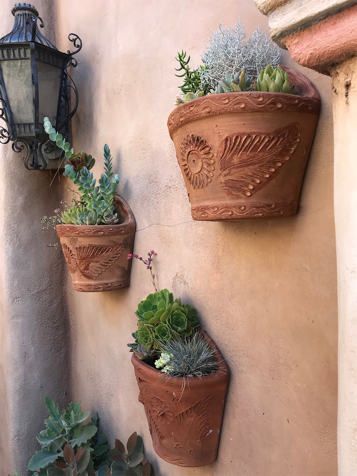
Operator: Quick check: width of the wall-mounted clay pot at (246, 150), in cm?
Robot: Best guess: 31.2 cm.
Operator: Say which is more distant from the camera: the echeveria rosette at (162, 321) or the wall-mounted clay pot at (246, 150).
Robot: Farther: the echeveria rosette
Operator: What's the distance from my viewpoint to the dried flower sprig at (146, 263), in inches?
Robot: I'd say 57.9 in.
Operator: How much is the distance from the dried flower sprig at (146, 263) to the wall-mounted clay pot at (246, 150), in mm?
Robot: approx 568 mm
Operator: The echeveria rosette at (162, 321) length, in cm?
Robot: It's 17.4 cm long.
